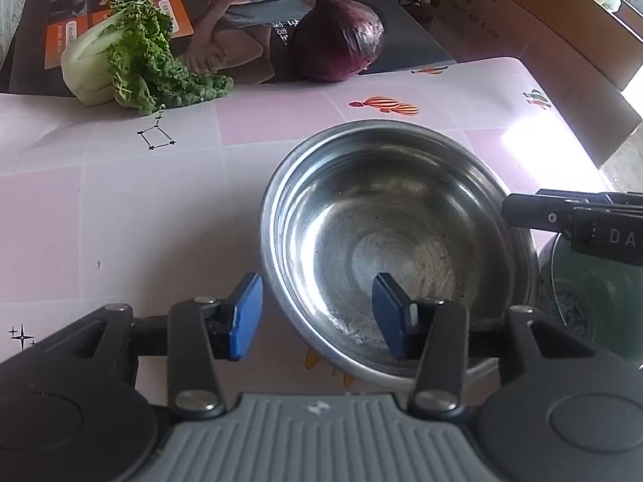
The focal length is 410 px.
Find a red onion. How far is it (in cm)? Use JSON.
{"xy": [341, 40], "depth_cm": 37.1}
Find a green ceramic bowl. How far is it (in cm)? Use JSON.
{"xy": [601, 306], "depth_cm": 24.1}
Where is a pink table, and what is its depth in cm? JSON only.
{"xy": [69, 198], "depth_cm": 24.0}
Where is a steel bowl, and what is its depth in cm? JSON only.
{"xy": [395, 230], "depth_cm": 26.5}
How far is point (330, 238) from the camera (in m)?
0.250
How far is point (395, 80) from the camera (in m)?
0.419
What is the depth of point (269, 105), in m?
0.337
